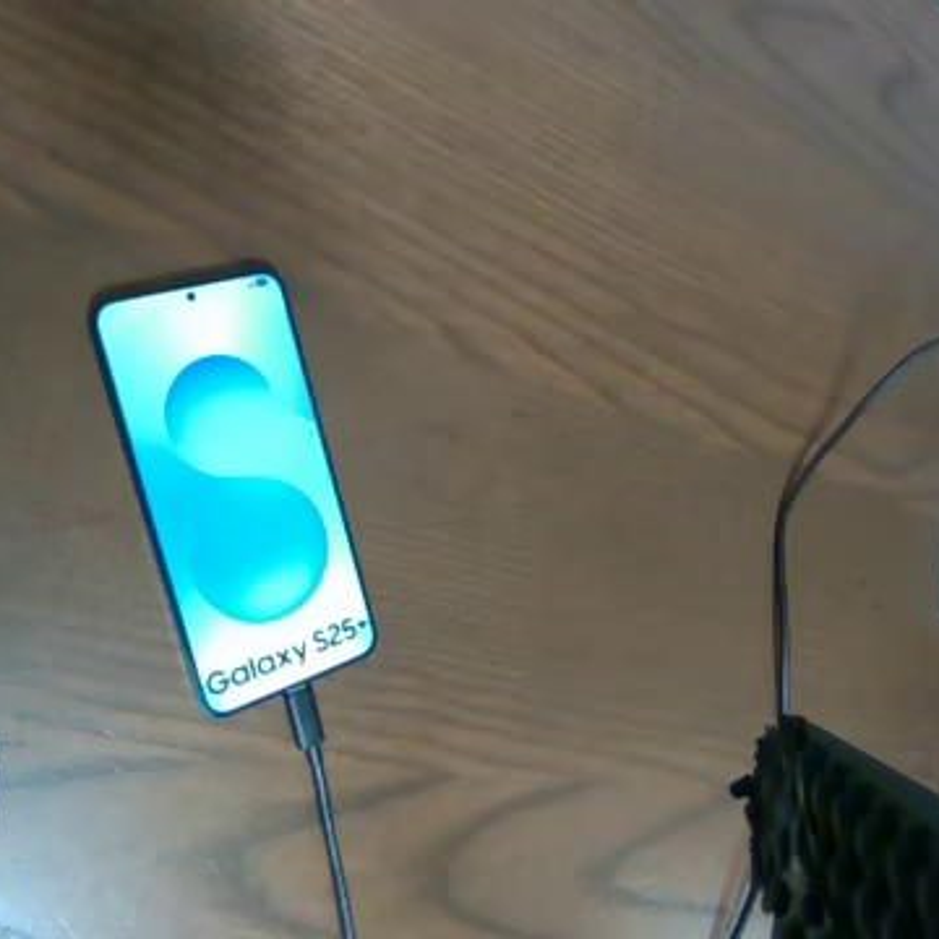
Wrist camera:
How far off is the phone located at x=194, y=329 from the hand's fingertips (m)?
0.238 metres
